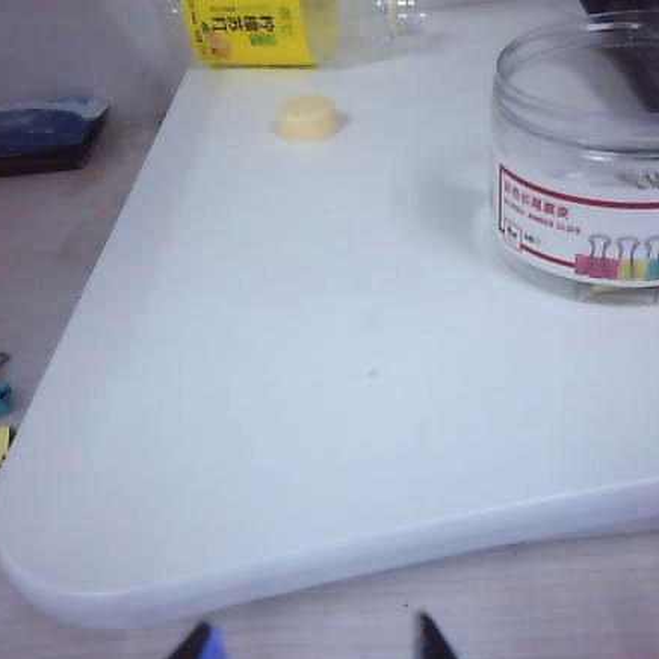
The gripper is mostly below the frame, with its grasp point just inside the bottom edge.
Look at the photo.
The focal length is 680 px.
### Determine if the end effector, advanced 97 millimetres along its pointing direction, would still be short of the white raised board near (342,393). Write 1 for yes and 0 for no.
1

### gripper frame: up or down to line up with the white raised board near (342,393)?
Go down.

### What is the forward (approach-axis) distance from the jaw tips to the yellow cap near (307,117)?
Looks like 324 millimetres.

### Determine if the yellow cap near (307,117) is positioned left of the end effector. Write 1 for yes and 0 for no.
1

